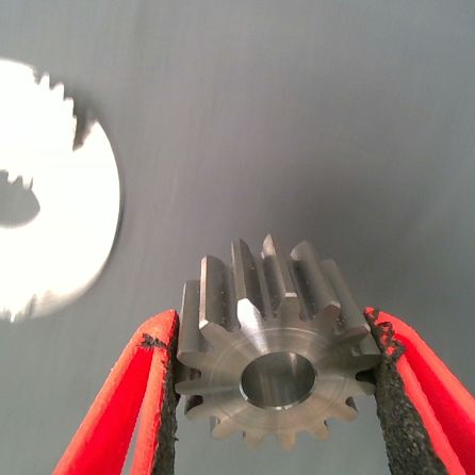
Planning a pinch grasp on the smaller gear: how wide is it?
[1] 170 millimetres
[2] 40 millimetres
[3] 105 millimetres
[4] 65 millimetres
2
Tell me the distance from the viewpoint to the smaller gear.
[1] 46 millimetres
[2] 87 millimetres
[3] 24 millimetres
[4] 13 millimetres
2
